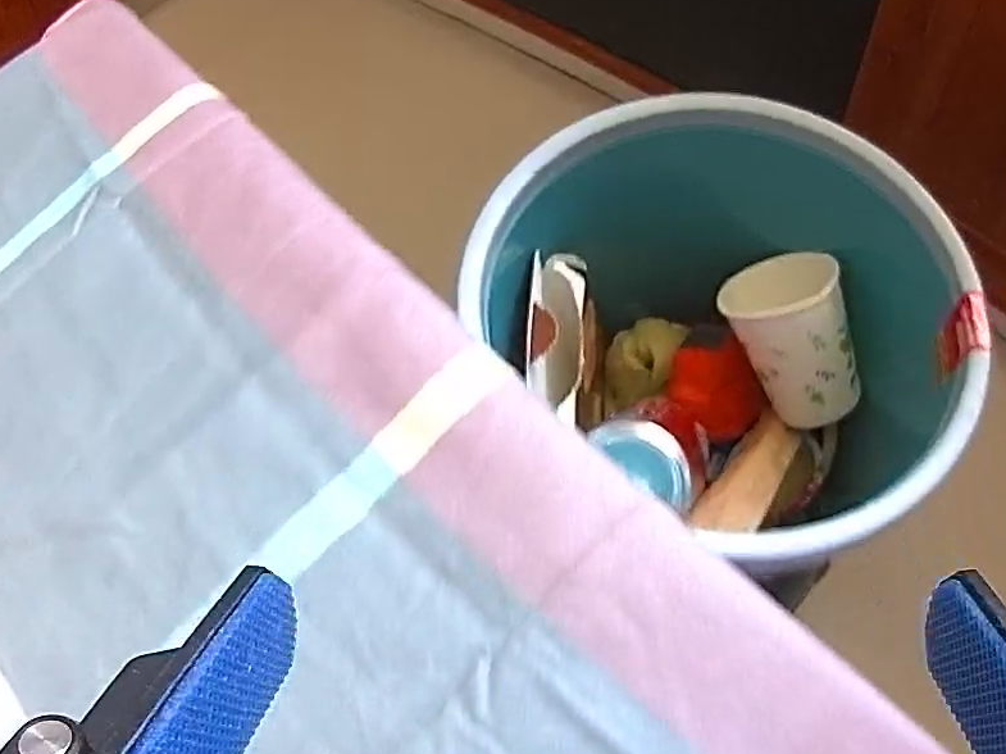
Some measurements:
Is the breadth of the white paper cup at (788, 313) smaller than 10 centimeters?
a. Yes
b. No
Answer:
a. Yes
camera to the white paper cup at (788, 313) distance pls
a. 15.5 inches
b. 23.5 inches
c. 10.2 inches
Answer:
a. 15.5 inches
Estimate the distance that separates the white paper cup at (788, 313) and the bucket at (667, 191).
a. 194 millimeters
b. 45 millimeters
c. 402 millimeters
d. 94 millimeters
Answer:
d. 94 millimeters
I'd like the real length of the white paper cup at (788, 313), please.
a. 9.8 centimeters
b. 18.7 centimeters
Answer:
a. 9.8 centimeters
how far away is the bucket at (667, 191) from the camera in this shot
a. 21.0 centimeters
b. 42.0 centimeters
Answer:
b. 42.0 centimeters
